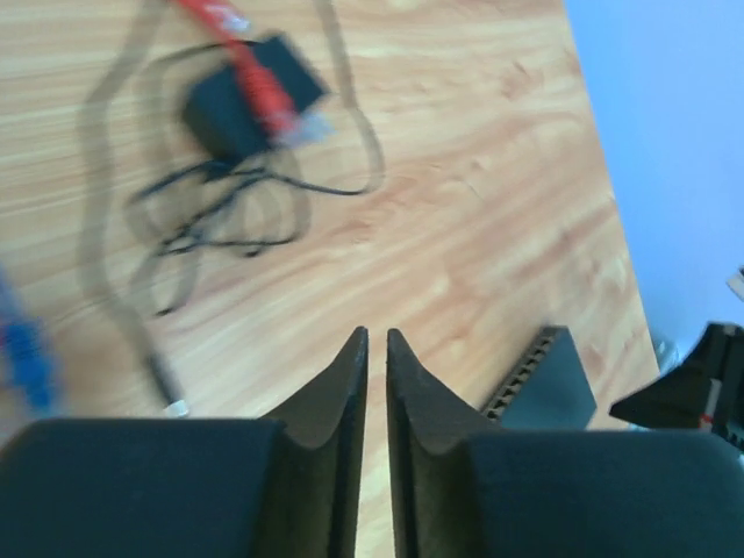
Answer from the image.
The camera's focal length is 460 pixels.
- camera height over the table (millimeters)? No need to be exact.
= 243
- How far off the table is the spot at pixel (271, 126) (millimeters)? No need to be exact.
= 39
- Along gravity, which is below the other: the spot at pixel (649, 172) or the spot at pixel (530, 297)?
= spot at pixel (530, 297)
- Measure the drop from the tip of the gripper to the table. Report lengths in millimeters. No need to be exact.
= 126
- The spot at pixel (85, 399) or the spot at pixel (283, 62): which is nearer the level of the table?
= spot at pixel (85, 399)
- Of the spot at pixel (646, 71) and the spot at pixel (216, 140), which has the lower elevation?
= spot at pixel (216, 140)
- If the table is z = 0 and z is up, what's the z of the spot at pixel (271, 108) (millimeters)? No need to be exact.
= 43
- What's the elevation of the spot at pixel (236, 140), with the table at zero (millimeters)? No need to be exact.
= 32
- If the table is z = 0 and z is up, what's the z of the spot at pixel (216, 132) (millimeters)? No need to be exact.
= 31
